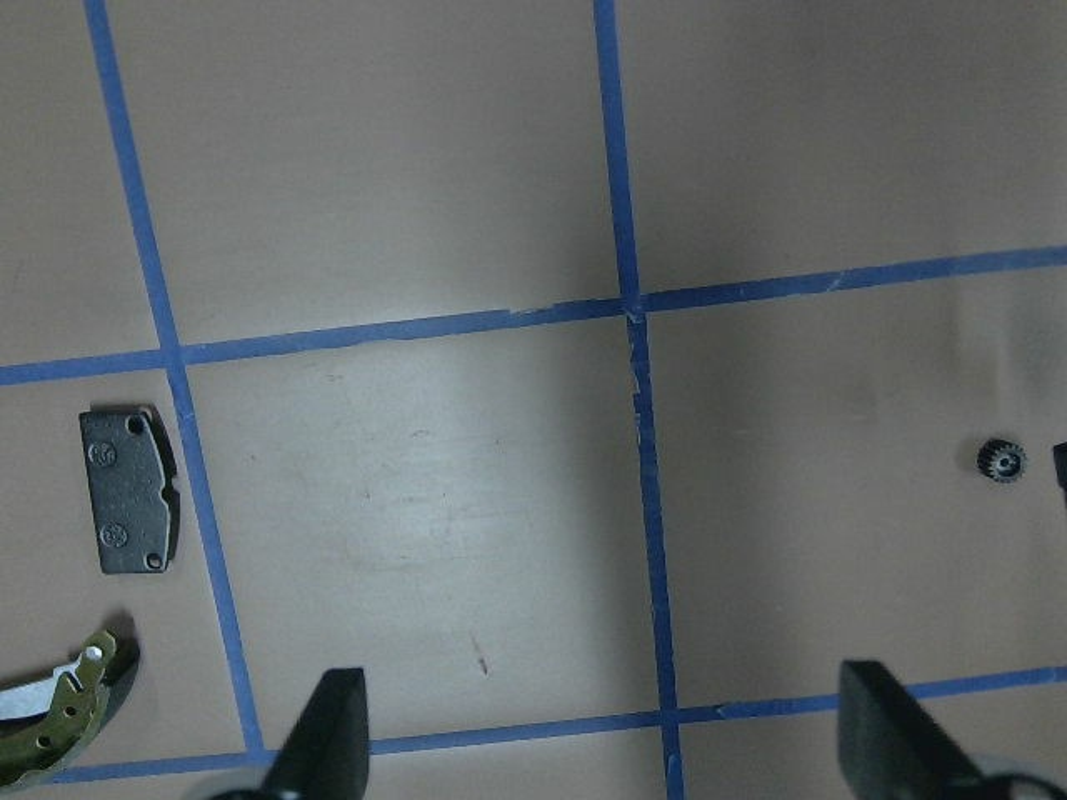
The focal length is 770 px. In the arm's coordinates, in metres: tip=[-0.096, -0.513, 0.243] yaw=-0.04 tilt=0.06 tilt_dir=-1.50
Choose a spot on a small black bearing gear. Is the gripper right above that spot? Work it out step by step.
Small black bearing gear: pixel (1002, 459)
Going straight down, the gripper lands at: (561, 430)
Offset right in the picture ≈ 0.233 m
Offset up in the picture ≈ -0.020 m
Picture right, in the arm's axes = (cos(yaw), sin(yaw)) = (cos(-0.04), sin(-0.04)) = (0.999, -0.040)
Picture up, in the arm's axes = (-sin(yaw), cos(yaw)) = (0.040, 0.999)
Move = offset right * picture right + offset up * picture up = 0.233 * (0.999, -0.040) + (-0.020) * (0.040, 0.999) = (0.232, -0.029) m
Target = tip + move = (-0.096, -0.513) + (0.232, -0.029) = (0.136, -0.542) m
Length of the move = sqrt(0.232^2 + (-0.029)^2) = 0.234 m
Lined up (within 0.02 m)? 0.234 >= 0.02, so no
